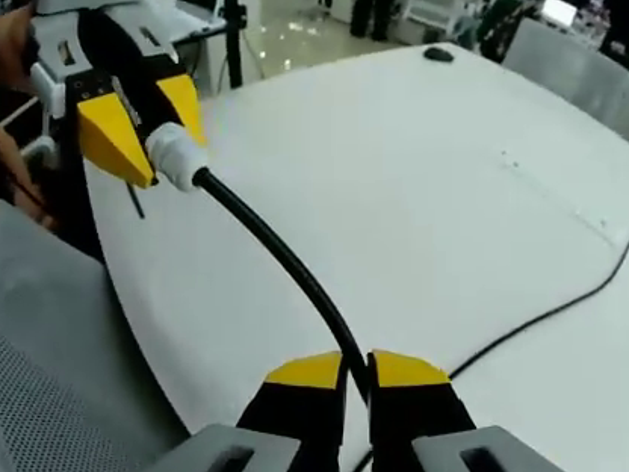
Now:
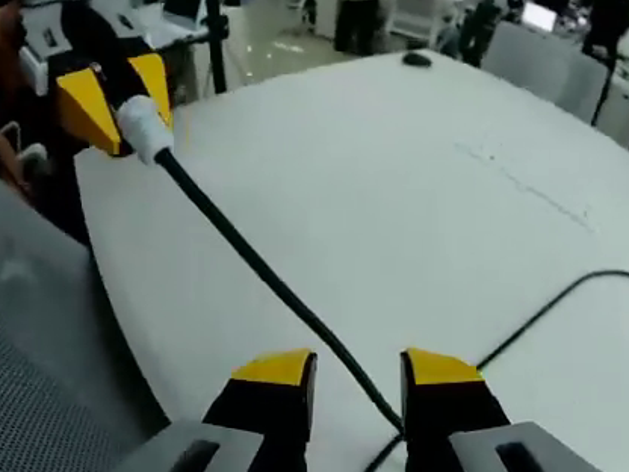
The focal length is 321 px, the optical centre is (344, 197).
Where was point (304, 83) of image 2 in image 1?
[325, 78]
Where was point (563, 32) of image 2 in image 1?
[581, 26]
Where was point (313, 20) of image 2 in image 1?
[329, 3]
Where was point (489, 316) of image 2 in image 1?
[503, 333]
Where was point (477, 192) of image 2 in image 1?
[497, 203]
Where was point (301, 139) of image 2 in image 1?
[323, 140]
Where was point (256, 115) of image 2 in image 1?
[276, 112]
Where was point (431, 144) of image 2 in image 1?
[453, 148]
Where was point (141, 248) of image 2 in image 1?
[161, 256]
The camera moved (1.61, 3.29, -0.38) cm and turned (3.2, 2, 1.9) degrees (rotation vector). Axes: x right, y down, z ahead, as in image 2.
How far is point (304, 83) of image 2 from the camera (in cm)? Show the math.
In image 1: (325, 78)
Lens distortion: too large to triangulate
Depth ≈ 70.9 cm
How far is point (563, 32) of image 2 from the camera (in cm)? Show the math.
In image 1: (581, 26)
Lens distortion: too large to triangulate
Depth ≈ 247.7 cm
